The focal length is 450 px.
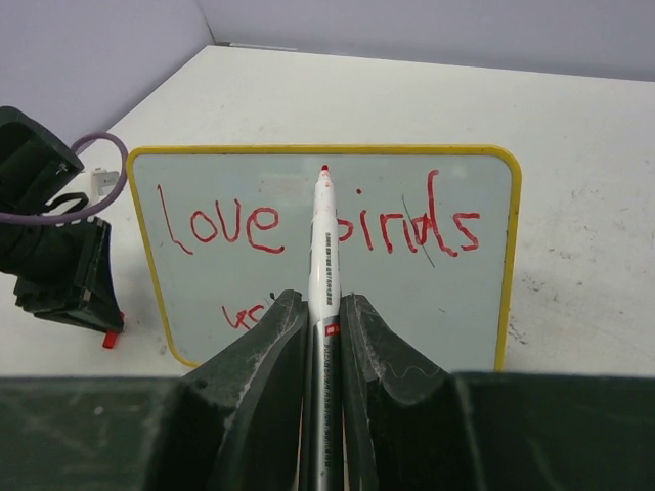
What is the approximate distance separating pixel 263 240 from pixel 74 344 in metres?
0.309

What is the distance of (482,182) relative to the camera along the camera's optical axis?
27.1 cm

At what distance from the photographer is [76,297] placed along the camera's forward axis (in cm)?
41.1

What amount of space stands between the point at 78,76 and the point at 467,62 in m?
0.655

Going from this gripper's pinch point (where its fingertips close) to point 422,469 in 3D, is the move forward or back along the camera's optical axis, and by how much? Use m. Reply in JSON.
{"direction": "back", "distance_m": 0.108}

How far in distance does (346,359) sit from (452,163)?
0.199 metres

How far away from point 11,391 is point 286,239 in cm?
30.4

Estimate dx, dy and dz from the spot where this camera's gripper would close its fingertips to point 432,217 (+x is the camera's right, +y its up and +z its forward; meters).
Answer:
(0.070, 0.037, 0.141)

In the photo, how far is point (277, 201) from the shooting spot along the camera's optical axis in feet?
1.067

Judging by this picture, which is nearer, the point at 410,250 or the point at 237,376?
the point at 237,376

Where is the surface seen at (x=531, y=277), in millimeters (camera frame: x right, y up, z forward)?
(201, -32, 434)

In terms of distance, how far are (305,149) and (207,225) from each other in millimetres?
108

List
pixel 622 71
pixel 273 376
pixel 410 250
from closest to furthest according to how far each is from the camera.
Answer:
pixel 273 376 < pixel 410 250 < pixel 622 71

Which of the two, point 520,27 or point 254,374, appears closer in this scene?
point 254,374

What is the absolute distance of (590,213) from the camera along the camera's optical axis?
468 mm

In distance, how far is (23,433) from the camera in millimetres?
30

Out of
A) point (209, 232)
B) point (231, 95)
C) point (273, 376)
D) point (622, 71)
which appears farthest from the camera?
point (231, 95)

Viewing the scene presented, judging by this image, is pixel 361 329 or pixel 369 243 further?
pixel 369 243

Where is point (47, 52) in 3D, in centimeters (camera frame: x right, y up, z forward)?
(-44.8, 30.9, 70.7)

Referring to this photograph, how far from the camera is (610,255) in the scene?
431 millimetres

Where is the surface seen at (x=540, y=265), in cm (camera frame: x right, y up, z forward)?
(21.3, -2.0, 44.0)

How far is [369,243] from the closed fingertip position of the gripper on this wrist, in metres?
0.168

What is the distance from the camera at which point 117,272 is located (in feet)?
1.845

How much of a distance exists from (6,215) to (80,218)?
0.054m

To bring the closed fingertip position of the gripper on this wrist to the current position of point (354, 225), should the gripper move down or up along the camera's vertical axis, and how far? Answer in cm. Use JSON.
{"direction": "up", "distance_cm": 3.2}

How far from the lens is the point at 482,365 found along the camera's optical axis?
12.68 inches

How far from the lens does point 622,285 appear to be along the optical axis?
1.336 ft
